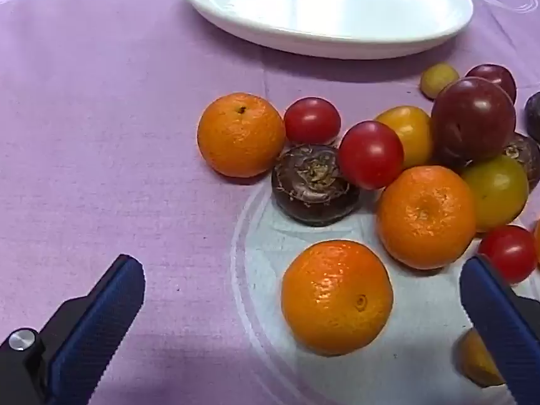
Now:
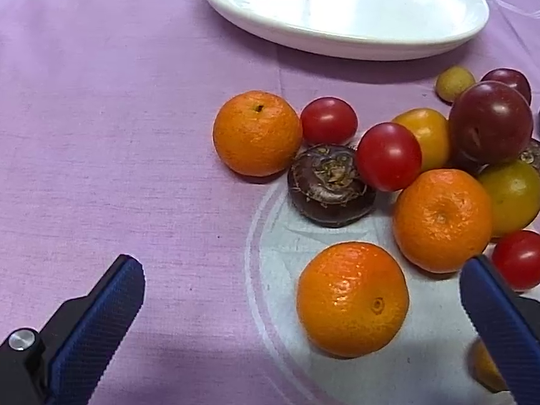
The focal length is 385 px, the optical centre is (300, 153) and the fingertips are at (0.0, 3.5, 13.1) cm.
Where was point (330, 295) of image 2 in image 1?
[313, 293]
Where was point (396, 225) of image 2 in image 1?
[380, 222]
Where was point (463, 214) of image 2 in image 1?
[445, 210]
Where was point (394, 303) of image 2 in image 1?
[378, 300]
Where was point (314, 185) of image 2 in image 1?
[297, 184]
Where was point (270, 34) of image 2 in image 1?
[254, 36]
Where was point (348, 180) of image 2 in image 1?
[330, 179]
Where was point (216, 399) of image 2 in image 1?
[206, 398]
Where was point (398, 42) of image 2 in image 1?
[382, 41]
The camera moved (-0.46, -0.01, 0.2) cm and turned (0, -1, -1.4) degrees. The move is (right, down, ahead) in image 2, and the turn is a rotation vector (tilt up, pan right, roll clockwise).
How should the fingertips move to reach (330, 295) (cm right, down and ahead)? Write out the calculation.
Same point in image 1: (313, 293)
Lens distortion: small
With the camera's turn undone = (313, 293) rotated by (0, 1, 1.4) degrees = (316, 293)
Disparity in x = 316 − 330 = -14 px
Pixels from centre = 316 − 300 = 16 px
Depth = (focal length × move right − pixels from centre × move ahead) / disparity = (385 × (-0.46) − 16 × 0.2) / (-14) = (-177.1 − 3.2) / (-14) = -180.3 / (-14) = 12.9 cm
Right of the camera ≈ 1.1 cm
Down from the camera ≈ 5.0 cm
From the fingertips = (right, down, depth) − fingertips = (1.1, 5.0, 12.9) − (0.0, 3.5, 13.1) = (1.1, 1.5, -0.2) cm
If I closed now, would that point be between the fingertips? maybe
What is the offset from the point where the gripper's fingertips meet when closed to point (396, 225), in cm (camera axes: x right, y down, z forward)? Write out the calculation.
Same point in image 1: (380, 222)
Lens distortion: too large to triangulate
Estimated depth ≈ 15.7 cm
Right of the camera ≈ 4.1 cm
Down from the camera ≈ 3.1 cm
From the fingertips = (right, down, depth) − fingertips = (4.1, 3.1, 15.7) − (0.0, 3.5, 13.1) = (4.1, -0.4, 2.6) cm
If I closed now, would that point be between the fingertips? no
